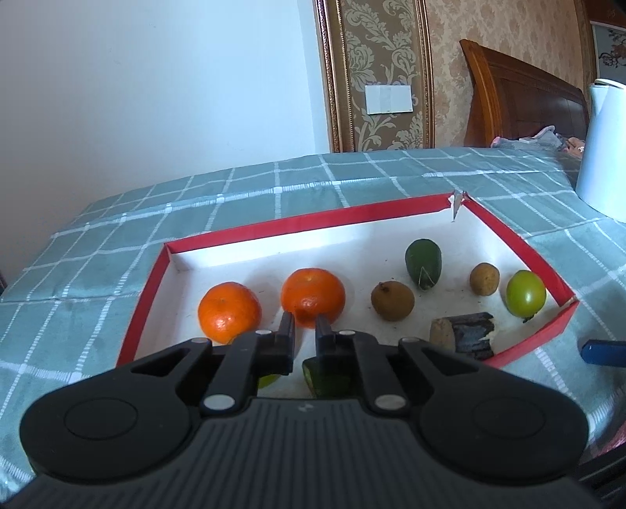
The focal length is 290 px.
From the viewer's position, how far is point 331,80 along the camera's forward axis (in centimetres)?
67.5

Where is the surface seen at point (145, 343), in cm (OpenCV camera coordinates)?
(-11.4, 7.0, 17.9)

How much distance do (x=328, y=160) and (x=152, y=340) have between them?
0.443 meters

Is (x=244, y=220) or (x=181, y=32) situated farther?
(x=181, y=32)

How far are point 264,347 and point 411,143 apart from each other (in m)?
0.928

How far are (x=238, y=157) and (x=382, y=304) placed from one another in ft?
2.316

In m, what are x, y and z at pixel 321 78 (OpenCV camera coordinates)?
(0.045, -0.448, 0.679)

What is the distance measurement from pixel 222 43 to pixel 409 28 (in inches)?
22.19

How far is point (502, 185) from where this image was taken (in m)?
0.384

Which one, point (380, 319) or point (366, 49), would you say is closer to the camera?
point (380, 319)

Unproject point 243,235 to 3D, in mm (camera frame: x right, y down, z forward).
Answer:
(-58, -11, 272)

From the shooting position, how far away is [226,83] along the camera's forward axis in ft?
2.209

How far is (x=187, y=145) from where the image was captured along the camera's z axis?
717 mm

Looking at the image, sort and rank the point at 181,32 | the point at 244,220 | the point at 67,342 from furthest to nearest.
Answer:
the point at 181,32
the point at 244,220
the point at 67,342

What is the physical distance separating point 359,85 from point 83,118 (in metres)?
0.774

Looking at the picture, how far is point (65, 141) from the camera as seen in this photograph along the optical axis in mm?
561

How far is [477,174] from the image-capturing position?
43.0 centimetres

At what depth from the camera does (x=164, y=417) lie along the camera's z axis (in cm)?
5.0

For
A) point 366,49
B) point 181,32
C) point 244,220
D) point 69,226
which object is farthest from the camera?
point 366,49

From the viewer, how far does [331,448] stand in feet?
0.151

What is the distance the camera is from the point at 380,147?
0.828 metres

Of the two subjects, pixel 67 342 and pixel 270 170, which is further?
pixel 270 170

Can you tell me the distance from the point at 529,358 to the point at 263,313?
0.199 m
